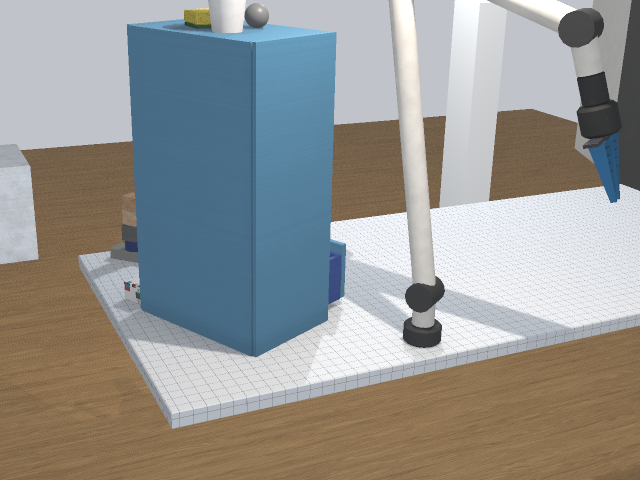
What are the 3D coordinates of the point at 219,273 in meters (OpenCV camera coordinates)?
(-0.177, 0.059, 1.550)

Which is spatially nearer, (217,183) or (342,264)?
(217,183)

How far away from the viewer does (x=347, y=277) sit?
75.05 inches

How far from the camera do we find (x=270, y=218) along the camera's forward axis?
149.1 cm

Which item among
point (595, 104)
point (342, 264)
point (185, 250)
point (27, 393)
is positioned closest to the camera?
point (595, 104)

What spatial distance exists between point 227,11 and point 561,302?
35.30 inches

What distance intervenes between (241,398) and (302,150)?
0.432m

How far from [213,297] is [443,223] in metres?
0.866

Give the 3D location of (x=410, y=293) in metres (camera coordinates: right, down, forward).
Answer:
(0.162, 0.096, 1.580)

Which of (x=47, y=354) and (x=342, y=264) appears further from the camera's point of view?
(x=47, y=354)

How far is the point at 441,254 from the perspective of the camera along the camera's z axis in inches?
80.78

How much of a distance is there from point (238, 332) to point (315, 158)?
336mm

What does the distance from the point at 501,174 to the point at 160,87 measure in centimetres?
441.0

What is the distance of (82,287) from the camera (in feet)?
12.498

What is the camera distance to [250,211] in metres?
1.461

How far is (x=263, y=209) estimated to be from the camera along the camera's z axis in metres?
1.471

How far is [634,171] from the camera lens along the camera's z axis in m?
3.859

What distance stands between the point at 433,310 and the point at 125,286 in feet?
2.026

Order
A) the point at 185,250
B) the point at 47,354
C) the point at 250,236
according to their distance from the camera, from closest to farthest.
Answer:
the point at 250,236
the point at 185,250
the point at 47,354

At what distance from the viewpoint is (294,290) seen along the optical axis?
62.71 inches

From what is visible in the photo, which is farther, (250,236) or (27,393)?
(27,393)

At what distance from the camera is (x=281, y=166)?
4.861 ft

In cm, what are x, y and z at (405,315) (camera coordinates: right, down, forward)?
(16.8, 14.8, 173.0)
